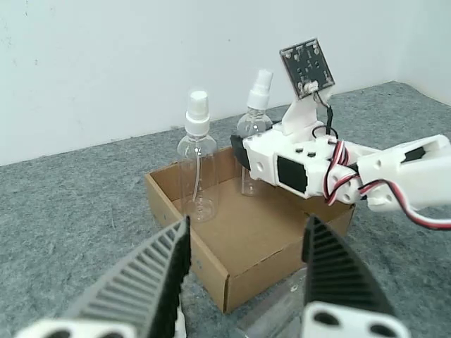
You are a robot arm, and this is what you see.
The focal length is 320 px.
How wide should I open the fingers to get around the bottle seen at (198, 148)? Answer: Probably around 3.7 centimeters.
